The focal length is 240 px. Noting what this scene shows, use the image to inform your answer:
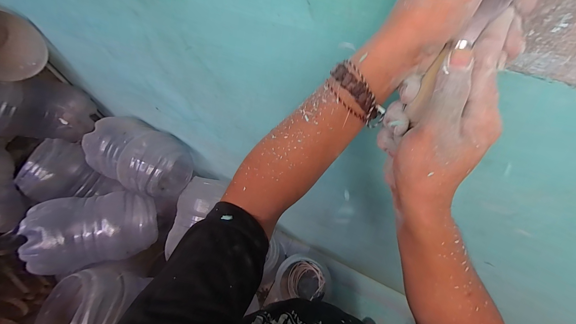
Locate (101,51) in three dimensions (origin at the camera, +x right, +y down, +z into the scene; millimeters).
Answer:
(-583, -346, 761)

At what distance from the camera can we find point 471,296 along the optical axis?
237 mm

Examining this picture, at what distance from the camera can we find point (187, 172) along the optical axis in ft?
3.245

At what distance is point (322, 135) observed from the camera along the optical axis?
0.741ft

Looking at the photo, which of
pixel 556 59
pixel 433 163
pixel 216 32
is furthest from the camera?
pixel 216 32

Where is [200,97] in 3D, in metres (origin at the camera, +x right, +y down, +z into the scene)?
(-0.218, -0.161, 0.608)

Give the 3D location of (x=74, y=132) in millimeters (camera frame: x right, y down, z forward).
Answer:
(-948, -129, 1080)

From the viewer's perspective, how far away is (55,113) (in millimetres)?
978

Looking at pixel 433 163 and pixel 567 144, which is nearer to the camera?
pixel 433 163

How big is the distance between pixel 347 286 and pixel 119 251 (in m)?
1.032

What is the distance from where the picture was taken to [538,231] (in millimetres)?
398

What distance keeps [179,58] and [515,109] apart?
568mm

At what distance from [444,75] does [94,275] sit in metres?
0.939

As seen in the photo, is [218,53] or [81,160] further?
[81,160]

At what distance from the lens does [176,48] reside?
0.495 m

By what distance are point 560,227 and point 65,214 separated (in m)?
1.245

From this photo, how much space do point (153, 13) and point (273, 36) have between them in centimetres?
24.7

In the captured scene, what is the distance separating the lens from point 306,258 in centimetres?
106.4

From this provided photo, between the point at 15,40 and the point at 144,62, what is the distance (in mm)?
701

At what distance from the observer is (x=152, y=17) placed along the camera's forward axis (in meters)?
0.450

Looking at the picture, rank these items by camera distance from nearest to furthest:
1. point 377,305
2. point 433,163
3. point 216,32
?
point 433,163
point 216,32
point 377,305

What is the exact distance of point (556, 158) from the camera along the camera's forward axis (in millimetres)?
293

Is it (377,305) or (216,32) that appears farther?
(377,305)
